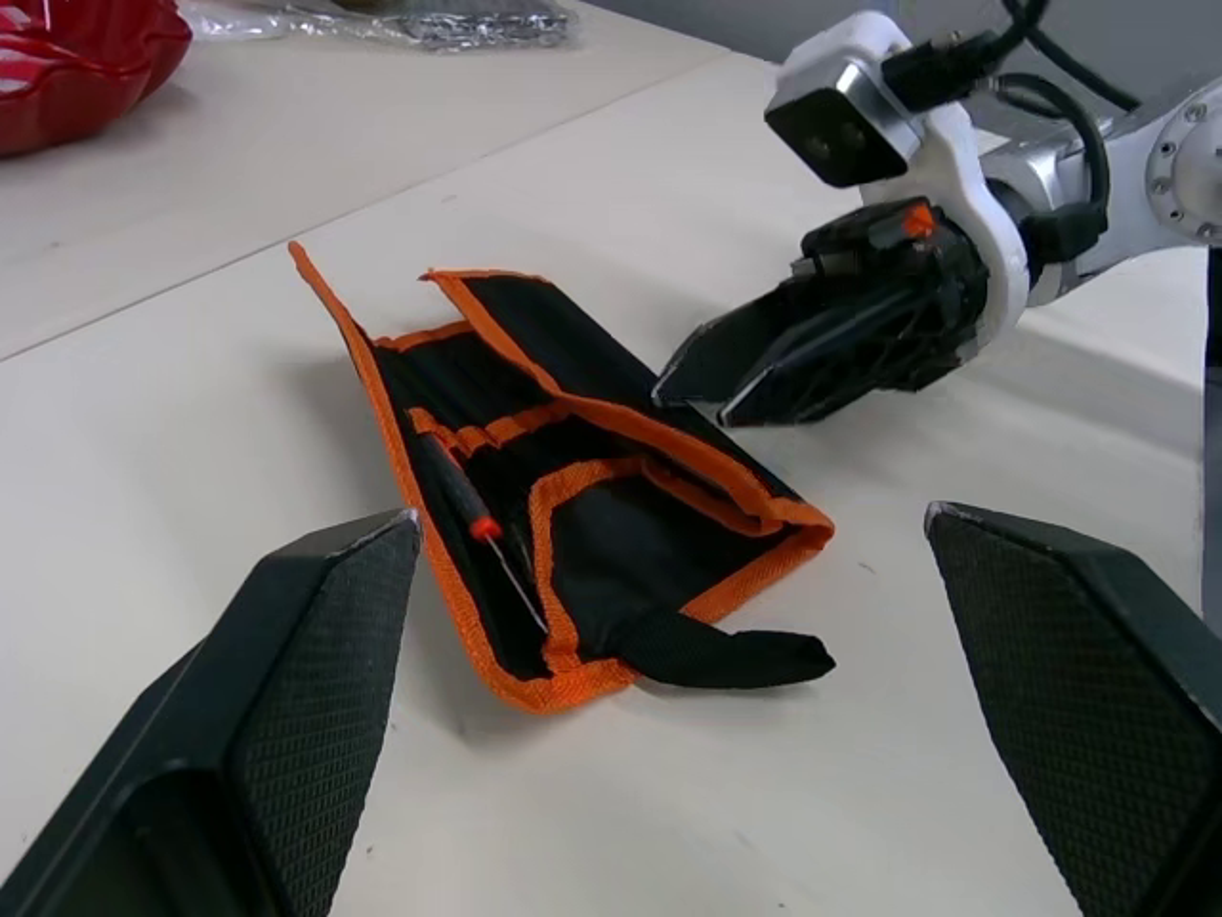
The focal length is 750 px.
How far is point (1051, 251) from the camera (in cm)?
25.6
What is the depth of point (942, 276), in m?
0.24
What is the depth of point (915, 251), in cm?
24.0
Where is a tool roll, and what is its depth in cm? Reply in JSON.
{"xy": [642, 526], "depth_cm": 23.9}
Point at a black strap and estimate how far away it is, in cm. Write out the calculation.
Location: (680, 650)
Endpoints: (617, 639), (822, 674)
Span in pixels = sqrt((822 - 617)^2 + (674 - 639)^2) = 208 px
Real span ≈ 5.8 cm
Distance from the camera = focal length * real span / span in pixels = 750 * 5.8 / 208 = 20.9 cm
